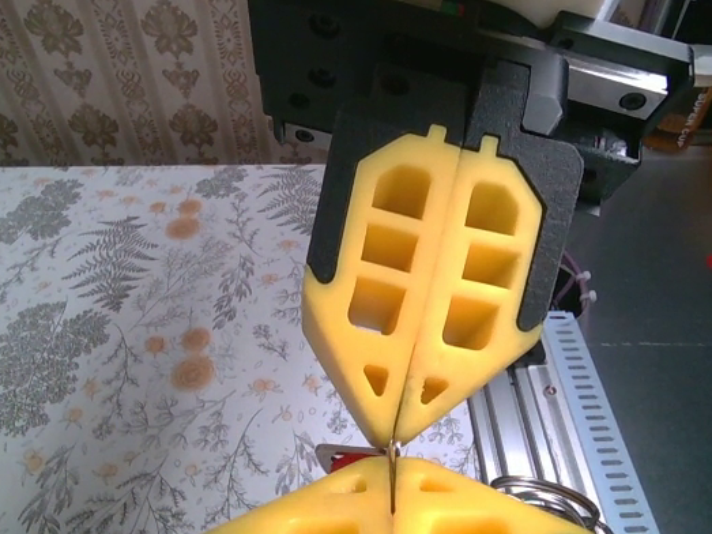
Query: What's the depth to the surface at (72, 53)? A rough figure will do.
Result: Roughly 71 cm from the viewpoint.
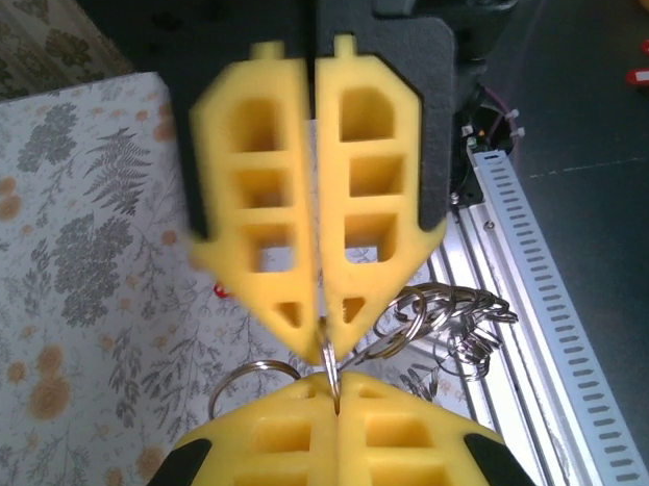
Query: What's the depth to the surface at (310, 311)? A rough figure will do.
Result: Roughly 8 cm from the viewpoint.
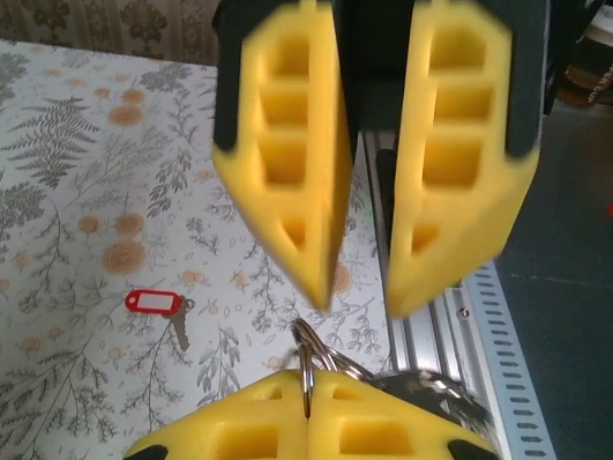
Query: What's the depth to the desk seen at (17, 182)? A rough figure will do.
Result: Roughly 46 cm from the viewpoint.
